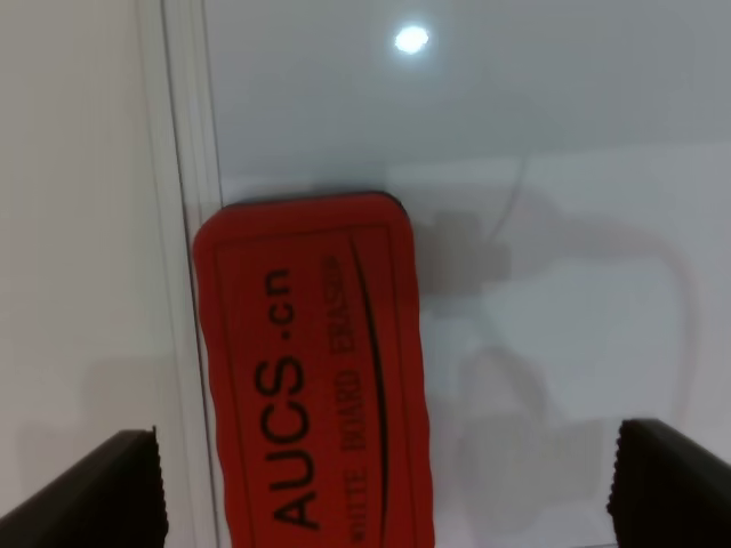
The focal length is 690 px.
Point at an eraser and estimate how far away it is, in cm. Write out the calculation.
Location: (314, 378)
Edges: (210, 384), (422, 367)
Size in pixels = √((422 - 210)² + (384 - 367)²) = 213 px
Actual size ≈ 5.4 cm
Depth = focal length × actual size / size in pixels = 690 × 5.4 / 213 = 17.5 cm
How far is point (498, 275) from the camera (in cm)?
19.3
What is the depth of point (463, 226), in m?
0.19
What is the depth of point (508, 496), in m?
0.20
